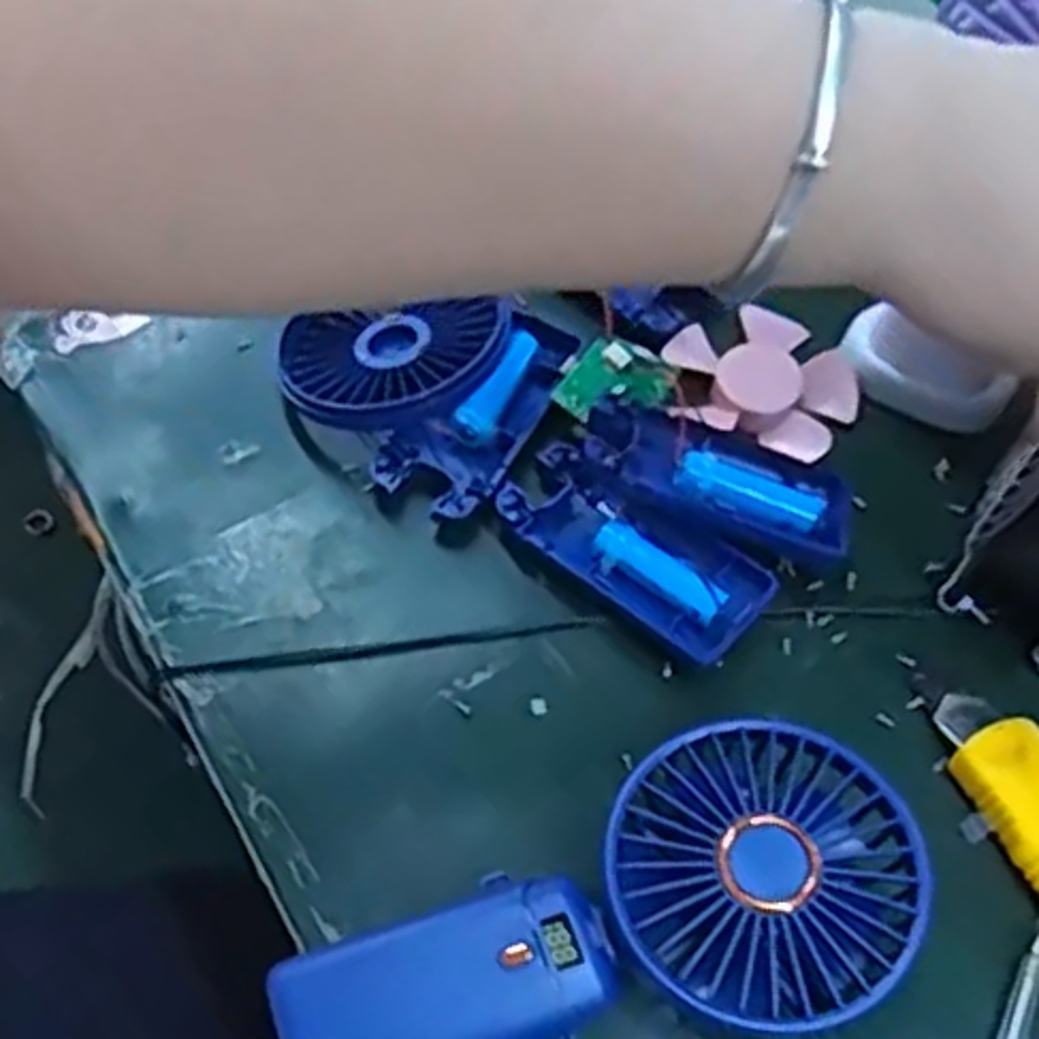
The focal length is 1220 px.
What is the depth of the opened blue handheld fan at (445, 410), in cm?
45.1
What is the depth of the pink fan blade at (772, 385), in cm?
45.8
